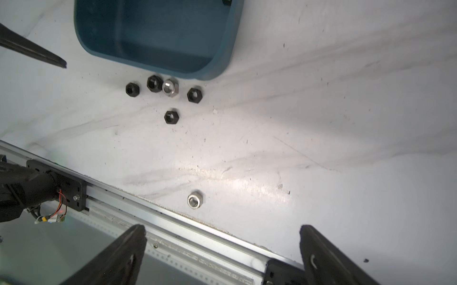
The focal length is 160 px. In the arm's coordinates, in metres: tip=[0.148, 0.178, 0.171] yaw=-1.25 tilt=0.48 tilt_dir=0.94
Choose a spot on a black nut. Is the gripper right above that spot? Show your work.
Black nut: at (154, 80)
Going straight down, the gripper lands at: (253, 169)
Gap right in the image ≈ -0.170 m
Gap up in the image ≈ 0.135 m
Image right, in the arm's axes = (cos(yaw), sin(yaw)) = (cos(-1.25), sin(-1.25)) = (0.315, -0.949)
Image up, in the arm's axes = (-sin(yaw), cos(yaw)) = (0.949, 0.315)
Move = gap right × image right + gap up × image up = -0.170 × (0.315, -0.949) + 0.135 × (0.949, 0.315) = (0.075, 0.204) m
New position = tip + move = (0.148, 0.178) + (0.075, 0.204) = (0.223, 0.382) m
Length of the move = √(0.075² + 0.204²) = 0.217 m
Lined up (within 0.02 m)? 0.217 ≥ 0.02, so no
